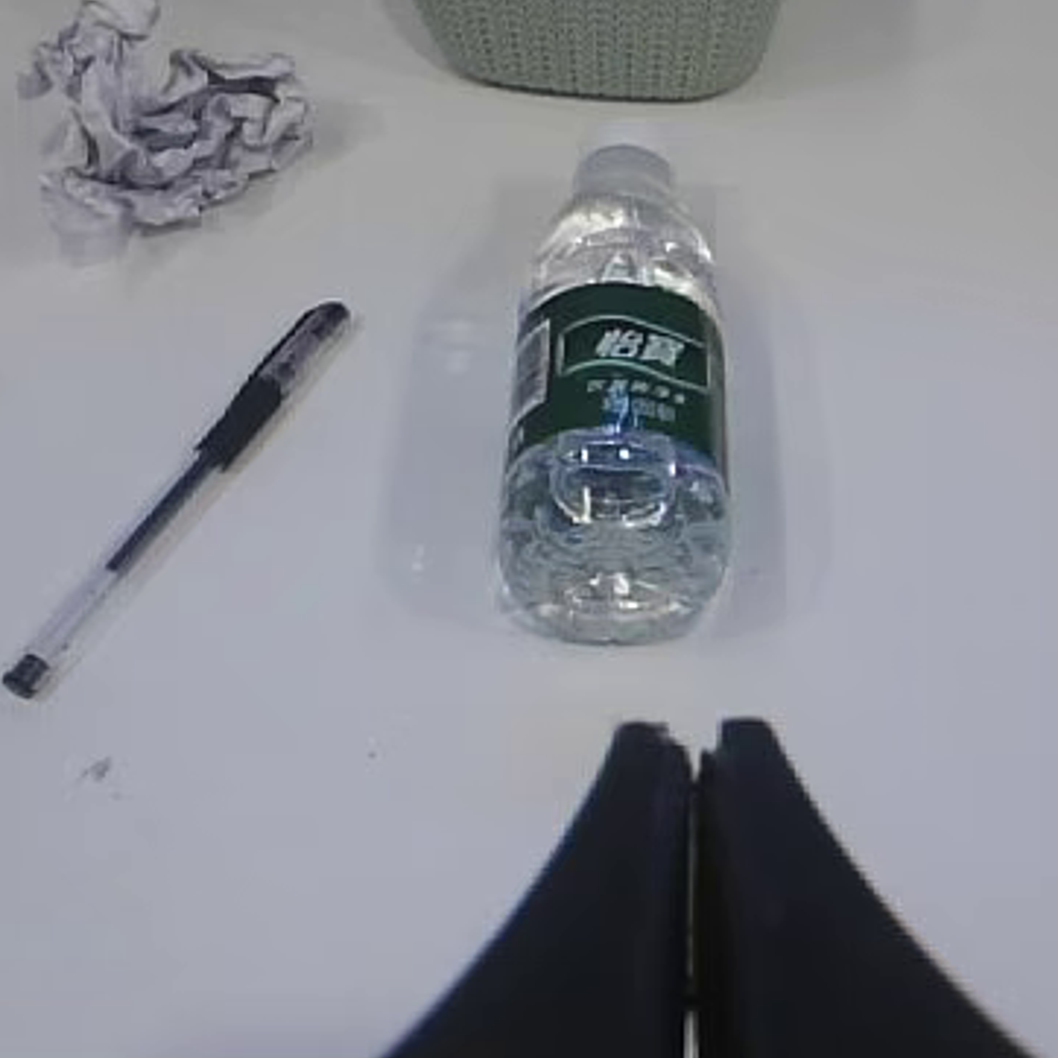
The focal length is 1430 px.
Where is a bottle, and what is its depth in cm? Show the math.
Pixel: (618, 507)
Endpoints: (515, 385), (723, 385)
Size in the image = 723 - 515 = 208 px
True size ≈ 5.6 cm
Depth = focal length × true size / size in the image = 1430 × 5.6 / 208 = 38.5 cm
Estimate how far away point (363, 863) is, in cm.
34.6
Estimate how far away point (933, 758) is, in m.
0.372
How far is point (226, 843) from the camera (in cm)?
34.7
